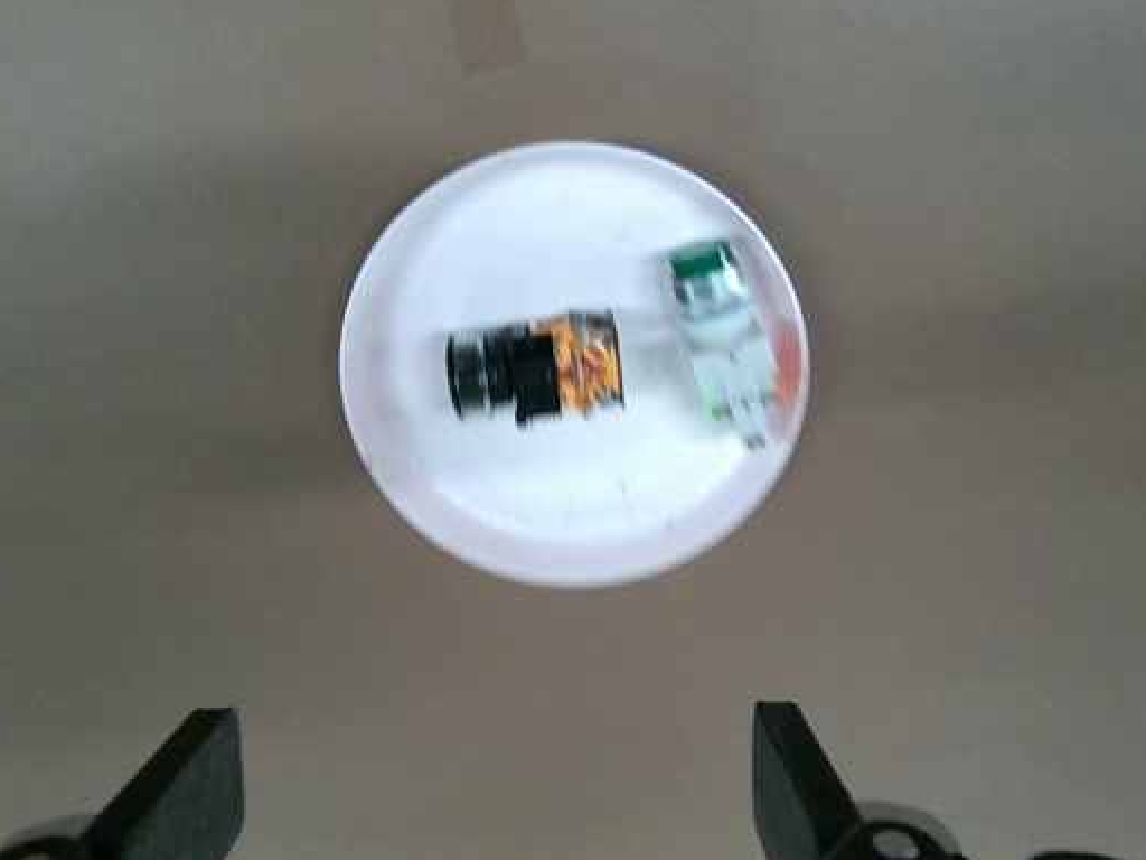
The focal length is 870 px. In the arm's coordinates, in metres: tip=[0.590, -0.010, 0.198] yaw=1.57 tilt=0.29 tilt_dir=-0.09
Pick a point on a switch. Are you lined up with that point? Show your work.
Switch: at (536, 368)
Going straight down, the gripper lands at: (541, 382)
Error right in the picture ≈ -0.001 m
Error up in the picture ≈ 0.005 m
Picture right, in the arm's axes = (cos(yaw), sin(yaw)) = (cos(1.57), sin(1.57)) = (0.001, 1.000)
Picture up, in the arm's axes = (-sin(yaw), cos(yaw)) = (-1.000, 0.001)
Move = error right × picture right + error up × picture up = -0.001 × (0.001, 1.000) + 0.005 × (-1.000, 0.001) = (-0.005, -0.001) m
Goal = tip + move = (0.590, -0.010) + (-0.005, -0.001) = (0.585, -0.011) m
Distance to move = √((-0.005)² + (-0.001)²) = 0.005 m
Lined up (within 0.02 m)? 0.005 < 0.02, so yes
